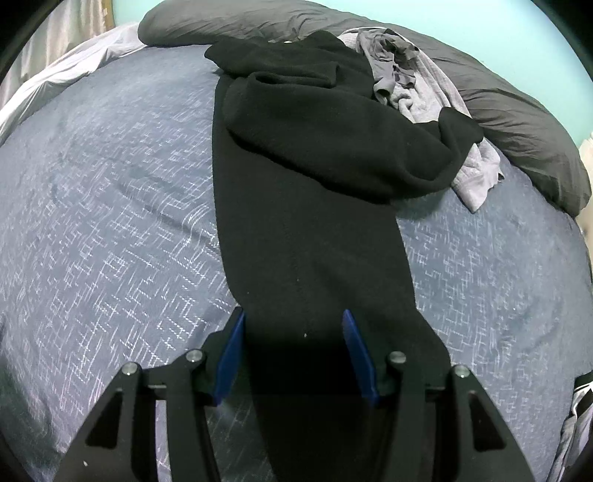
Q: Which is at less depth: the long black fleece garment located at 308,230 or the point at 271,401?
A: the point at 271,401
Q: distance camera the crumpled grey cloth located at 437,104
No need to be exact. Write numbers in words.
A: thirty-four centimetres
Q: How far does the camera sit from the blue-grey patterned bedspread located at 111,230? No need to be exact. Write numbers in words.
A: fourteen centimetres
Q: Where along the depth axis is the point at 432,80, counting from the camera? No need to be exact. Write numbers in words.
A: thirty-four centimetres
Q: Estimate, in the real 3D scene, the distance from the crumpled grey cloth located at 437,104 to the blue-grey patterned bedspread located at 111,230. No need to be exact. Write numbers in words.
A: fifty-seven centimetres
